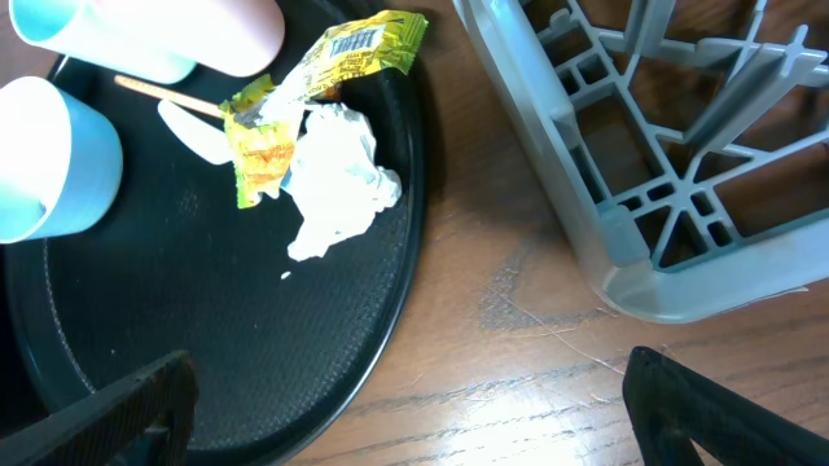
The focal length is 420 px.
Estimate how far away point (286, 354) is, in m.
0.25
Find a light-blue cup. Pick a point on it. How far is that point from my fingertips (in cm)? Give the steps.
Where the fingertips would meet: pixel (409, 385), depth ≈ 9.5 cm
Light-blue cup: pixel (82, 153), depth ≈ 28.0 cm
Ahead = object depth - fingertip depth = 28.0 - 9.5 = 18.5 cm
Right of the fingertips ≈ -22.1 cm
Down from the fingertips ≈ -8.7 cm
Straight-line distance = √(ahead² + right² + down²) = √(18.5² + (-22.1)² + (-8.7)²) = 30.1 cm
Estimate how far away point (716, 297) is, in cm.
15.5
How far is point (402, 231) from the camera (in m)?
0.22
